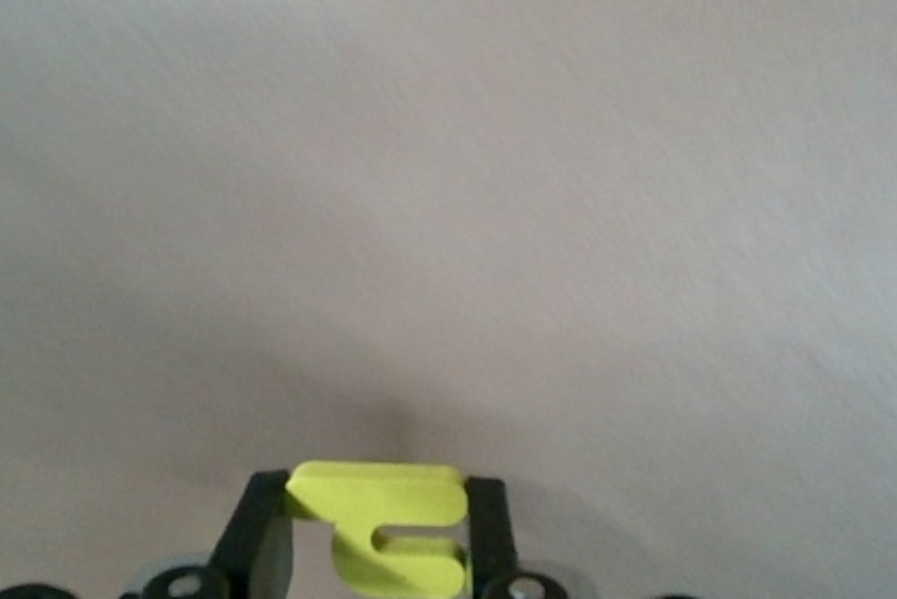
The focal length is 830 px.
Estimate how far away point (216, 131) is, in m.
0.177
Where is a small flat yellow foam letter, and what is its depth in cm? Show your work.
Pixel: (380, 525)
Edges: (376, 598), (380, 463)
Size in pixels = √((380 − 376)² + (598 − 463)²) = 135 px
Real size ≈ 2.5 cm
Distance = focal length × real size / size in pixels = 830 × 2.5 / 135 = 15.4 cm
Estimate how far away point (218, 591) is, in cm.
11.6
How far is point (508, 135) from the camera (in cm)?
17.5
